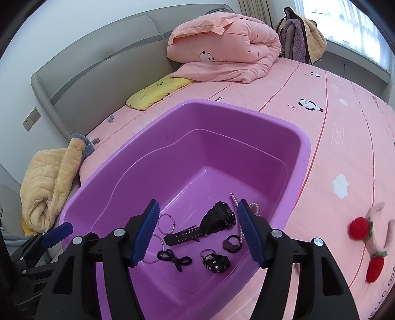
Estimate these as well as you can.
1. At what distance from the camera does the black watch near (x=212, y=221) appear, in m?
~0.253 m.
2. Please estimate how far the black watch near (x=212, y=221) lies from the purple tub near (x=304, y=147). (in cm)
~18.9 cm.
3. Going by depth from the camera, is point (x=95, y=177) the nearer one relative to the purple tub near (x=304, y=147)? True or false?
False.
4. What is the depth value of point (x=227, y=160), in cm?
~32.9 cm.
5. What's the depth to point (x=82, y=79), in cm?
~57.2 cm.
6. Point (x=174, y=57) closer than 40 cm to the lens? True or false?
False.
